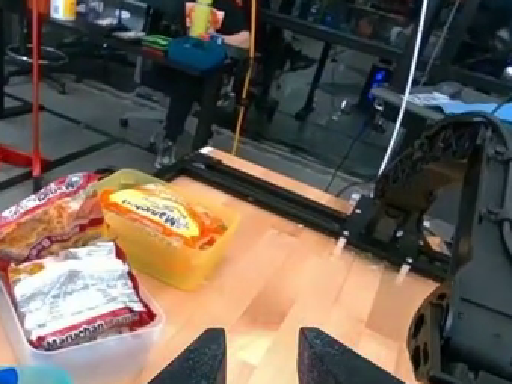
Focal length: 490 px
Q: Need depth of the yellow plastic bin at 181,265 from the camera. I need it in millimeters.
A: It's about 582 mm away.
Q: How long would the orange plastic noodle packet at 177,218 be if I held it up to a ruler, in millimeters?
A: I make the orange plastic noodle packet at 177,218 about 134 mm.
